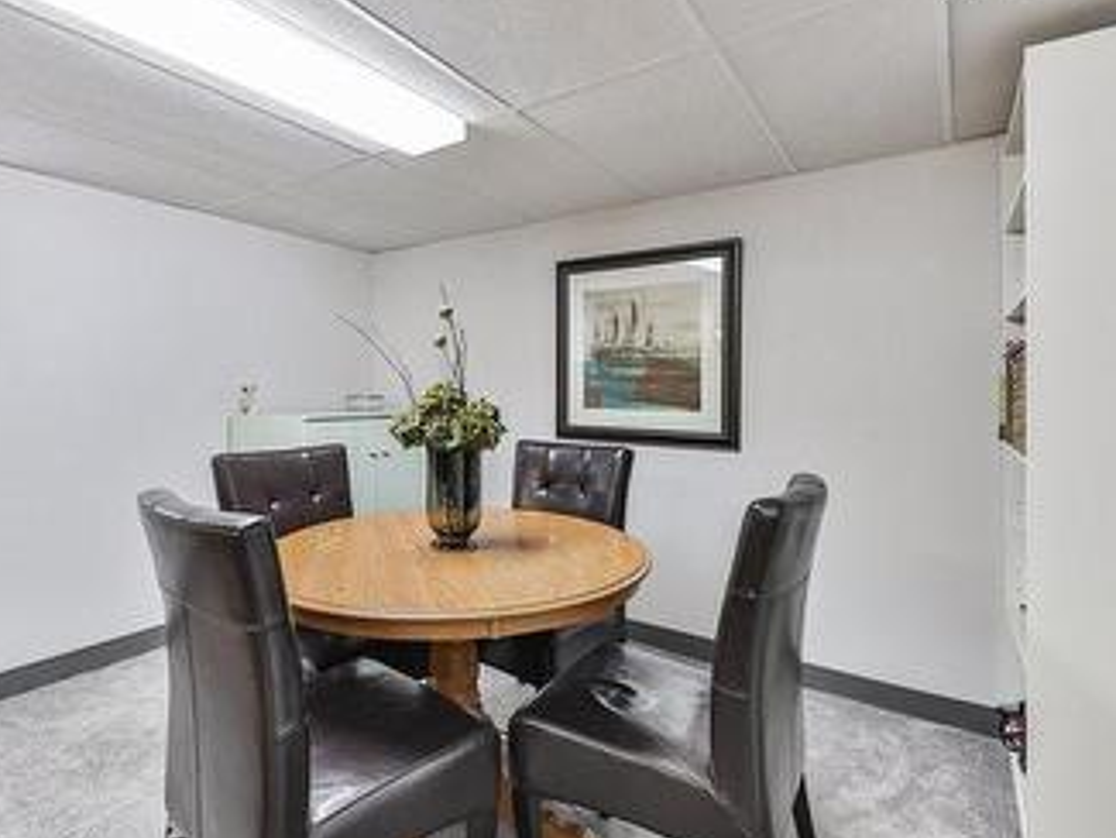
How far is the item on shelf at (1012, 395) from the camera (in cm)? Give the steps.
Opposite edges: (1012, 336), (1012, 450)
Actual size ~ 36.4 cm
Size in pixels = 450 - 336 = 114 px
Focal length ~ 650 px
Depth = focal length * actual size / size in pixels = 650 * 36.4 / 114 = 207.5 cm
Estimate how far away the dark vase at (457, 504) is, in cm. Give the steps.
Opposite edges: (454, 446), (454, 549)
Actual size ~ 30.3 cm
Size in pixels = 549 - 446 = 103 px
Depth = focal length * actual size / size in pixels = 650 * 30.3 / 103 = 191.2 cm
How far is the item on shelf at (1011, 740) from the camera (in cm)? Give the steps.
Opposite edges: (1020, 701), (1020, 771)
Actual size ~ 21.1 cm
Size in pixels = 771 - 701 = 70 px
Depth = focal length * actual size / size in pixels = 650 * 21.1 / 70 = 195.9 cm
